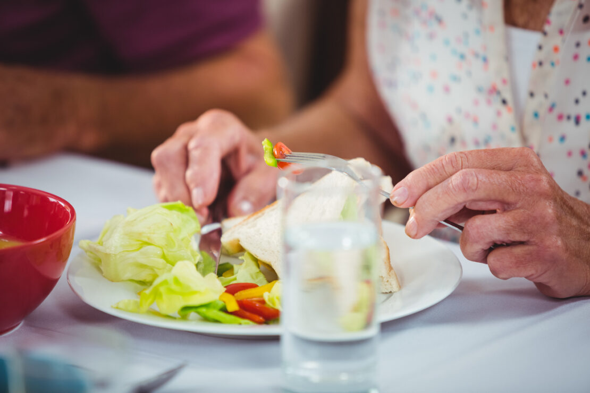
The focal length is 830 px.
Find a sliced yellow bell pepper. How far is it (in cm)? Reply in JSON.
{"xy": [254, 291], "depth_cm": 52.9}
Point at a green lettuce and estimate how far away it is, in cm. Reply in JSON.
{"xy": [145, 242], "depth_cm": 55.9}
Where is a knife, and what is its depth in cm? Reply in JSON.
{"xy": [211, 241], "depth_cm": 61.9}
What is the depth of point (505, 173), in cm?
52.8
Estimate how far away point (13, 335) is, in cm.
50.7
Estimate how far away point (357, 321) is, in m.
0.427
